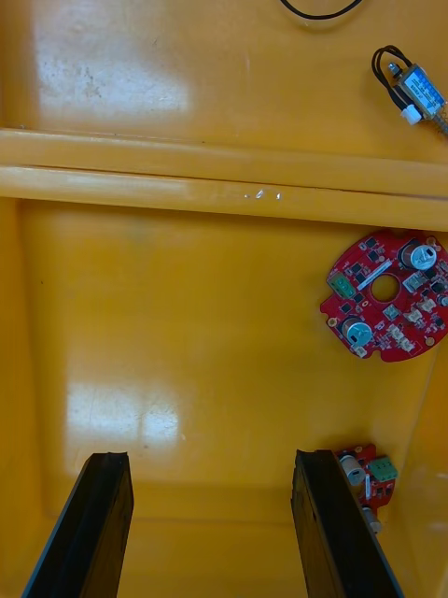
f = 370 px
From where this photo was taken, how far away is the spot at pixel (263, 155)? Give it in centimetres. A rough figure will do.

Along the camera's viewing axis, the spot at pixel (263, 155) is 17 centimetres out.

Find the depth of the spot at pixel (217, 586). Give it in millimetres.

The distance between the lens and the spot at pixel (217, 586) is 279 millimetres.

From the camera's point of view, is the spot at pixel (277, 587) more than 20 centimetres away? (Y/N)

Y.

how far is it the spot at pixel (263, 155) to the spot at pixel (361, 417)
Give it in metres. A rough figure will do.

The real-world distance between the spot at pixel (263, 155) and the spot at pixel (361, 417) is approximately 0.22 metres.

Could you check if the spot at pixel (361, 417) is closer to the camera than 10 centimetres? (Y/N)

N.

